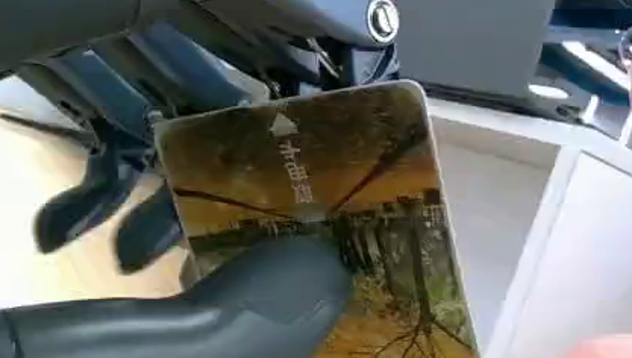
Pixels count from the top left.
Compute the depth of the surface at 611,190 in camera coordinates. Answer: The depth is 45.1 centimetres.
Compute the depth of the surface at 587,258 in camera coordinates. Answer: The depth is 45.1 centimetres.
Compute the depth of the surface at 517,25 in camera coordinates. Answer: The depth is 50.7 centimetres.
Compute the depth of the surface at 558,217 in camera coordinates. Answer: The depth is 43.1 centimetres.
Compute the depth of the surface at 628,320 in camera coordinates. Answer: The depth is 48.5 centimetres.
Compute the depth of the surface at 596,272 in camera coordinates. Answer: The depth is 45.8 centimetres.
